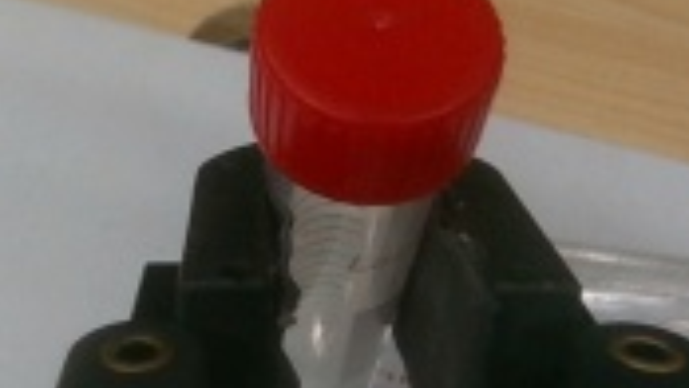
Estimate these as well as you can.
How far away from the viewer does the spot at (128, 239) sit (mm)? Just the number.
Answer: 202
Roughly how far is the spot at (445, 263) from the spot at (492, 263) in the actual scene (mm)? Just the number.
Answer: 6
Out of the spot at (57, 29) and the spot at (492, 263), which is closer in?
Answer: spot at (492, 263)
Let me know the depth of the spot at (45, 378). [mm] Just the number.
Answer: 183
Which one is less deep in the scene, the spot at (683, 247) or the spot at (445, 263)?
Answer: spot at (445, 263)
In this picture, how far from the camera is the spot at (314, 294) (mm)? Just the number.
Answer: 89
